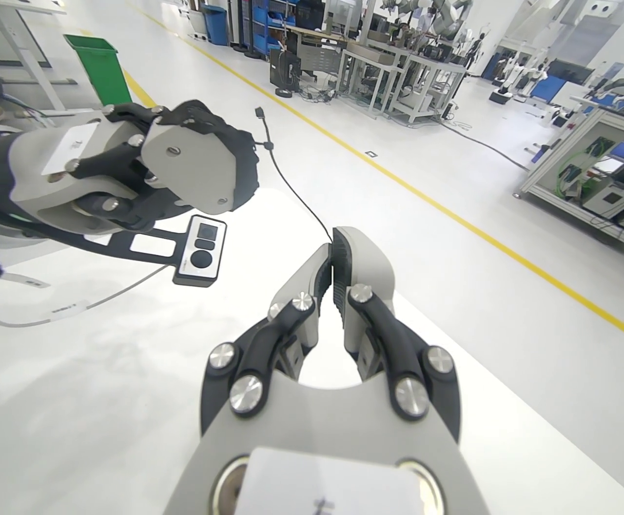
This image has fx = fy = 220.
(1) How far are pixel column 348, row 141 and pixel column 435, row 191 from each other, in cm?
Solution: 116.7 centimeters
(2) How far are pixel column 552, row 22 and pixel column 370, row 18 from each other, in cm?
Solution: 394.0 centimeters
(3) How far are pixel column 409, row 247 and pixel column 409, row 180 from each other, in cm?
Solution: 98.6 centimeters
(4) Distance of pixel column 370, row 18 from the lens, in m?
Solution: 3.274 meters
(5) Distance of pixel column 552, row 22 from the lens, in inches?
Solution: 164.5 inches
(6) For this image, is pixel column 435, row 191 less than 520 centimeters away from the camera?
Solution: yes
